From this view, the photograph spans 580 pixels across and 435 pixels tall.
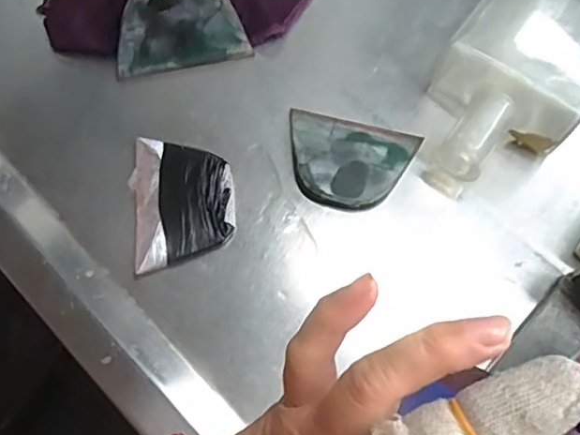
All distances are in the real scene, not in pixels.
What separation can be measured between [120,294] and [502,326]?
0.224 m

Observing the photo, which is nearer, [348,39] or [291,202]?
[291,202]

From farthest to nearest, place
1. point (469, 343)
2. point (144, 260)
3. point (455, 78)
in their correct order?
point (455, 78) → point (144, 260) → point (469, 343)

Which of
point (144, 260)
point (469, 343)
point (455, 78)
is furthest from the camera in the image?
point (455, 78)

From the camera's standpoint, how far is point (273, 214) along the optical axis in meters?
0.361

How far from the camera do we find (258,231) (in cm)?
35.7

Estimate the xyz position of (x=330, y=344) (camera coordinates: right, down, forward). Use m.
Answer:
(0.014, 0.044, 0.202)

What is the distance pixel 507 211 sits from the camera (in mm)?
369

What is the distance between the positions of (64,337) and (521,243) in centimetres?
27.4

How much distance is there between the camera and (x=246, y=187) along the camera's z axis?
36.5 centimetres

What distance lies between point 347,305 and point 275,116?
0.702 feet

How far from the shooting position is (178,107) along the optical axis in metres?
0.388

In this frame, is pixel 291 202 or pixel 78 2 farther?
pixel 78 2

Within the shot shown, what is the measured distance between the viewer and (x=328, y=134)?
14.78 inches

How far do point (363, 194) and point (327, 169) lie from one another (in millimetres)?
27

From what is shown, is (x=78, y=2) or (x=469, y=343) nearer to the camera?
(x=469, y=343)

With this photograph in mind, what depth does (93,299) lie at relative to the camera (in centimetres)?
33.0

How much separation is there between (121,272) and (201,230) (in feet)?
0.177

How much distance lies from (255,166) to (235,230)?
4.6 cm

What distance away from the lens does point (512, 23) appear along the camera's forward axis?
1.198ft

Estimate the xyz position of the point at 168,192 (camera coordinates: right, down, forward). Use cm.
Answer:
(-7.5, -1.5, 35.5)

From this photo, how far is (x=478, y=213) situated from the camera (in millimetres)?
369

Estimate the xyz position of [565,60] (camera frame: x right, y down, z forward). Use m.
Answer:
(0.164, -0.094, 0.358)
